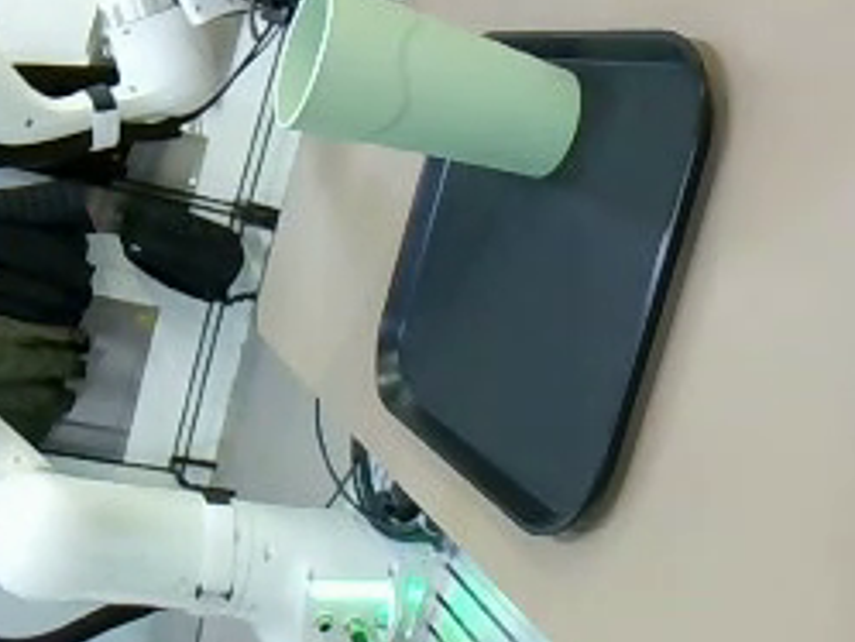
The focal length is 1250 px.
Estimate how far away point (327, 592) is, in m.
1.107
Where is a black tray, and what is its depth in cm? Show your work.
Pixel: (533, 283)
Endpoints: (474, 483), (603, 34)
Span in pixels = √((603 - 474)² + (483 - 34)²) = 467 px
Actual span ≈ 26.4 cm
Distance from the camera = focal length · actual span / span in pixels = 1250 · 26.4 / 467 = 70.7 cm
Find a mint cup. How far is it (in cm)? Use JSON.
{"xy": [379, 70], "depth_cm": 63.0}
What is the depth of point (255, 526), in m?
1.106
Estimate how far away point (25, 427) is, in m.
4.193
